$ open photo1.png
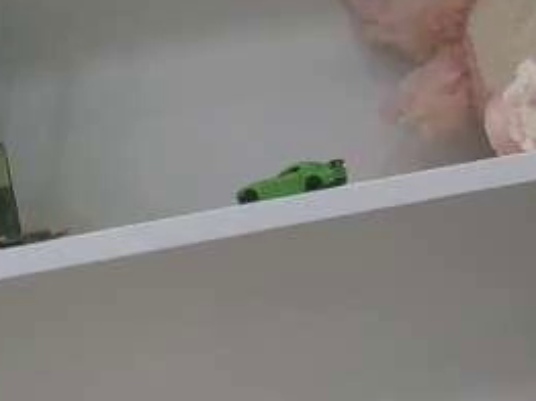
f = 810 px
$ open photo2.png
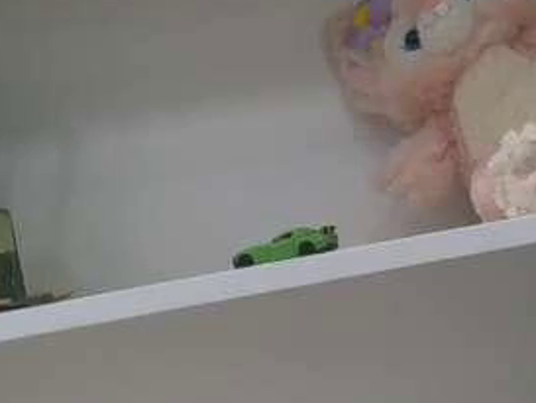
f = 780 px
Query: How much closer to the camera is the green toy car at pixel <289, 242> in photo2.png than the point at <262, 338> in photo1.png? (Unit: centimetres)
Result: 16.1cm.
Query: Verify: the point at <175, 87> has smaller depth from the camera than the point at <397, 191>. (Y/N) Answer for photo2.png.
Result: N.
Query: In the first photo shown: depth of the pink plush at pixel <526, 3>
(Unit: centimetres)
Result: 60.9cm.
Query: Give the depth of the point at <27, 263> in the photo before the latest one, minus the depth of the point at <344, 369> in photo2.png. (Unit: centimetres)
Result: -20.0cm.
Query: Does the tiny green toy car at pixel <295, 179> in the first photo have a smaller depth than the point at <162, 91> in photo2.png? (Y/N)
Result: Y.
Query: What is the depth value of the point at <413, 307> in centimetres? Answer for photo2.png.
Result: 71.7cm.
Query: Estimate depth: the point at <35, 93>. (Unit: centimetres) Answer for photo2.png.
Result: 77.8cm.
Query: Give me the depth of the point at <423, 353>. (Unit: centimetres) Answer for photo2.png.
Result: 71.2cm.
